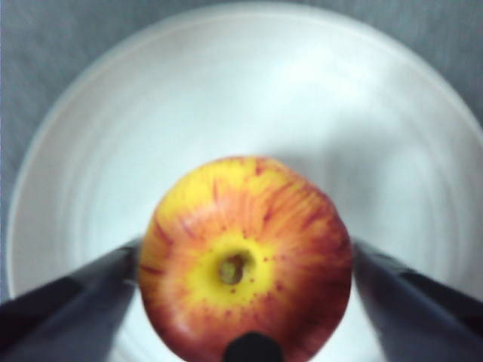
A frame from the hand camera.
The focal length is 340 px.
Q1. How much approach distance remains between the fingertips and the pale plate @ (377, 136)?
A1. About 4.1 cm, forward only.

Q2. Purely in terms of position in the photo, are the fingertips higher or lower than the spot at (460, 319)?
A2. In the photo, the fingertips appear higher than the spot at (460, 319).

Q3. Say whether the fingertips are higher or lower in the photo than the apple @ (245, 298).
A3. In the photo, the fingertips appear higher than the apple @ (245, 298).

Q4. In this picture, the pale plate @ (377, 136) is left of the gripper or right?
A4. The pale plate @ (377, 136)? right.

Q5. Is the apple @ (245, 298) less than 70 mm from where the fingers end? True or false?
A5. true

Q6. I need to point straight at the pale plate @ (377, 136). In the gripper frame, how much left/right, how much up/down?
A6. Move 6.1 cm to the right and 3.4 cm up.

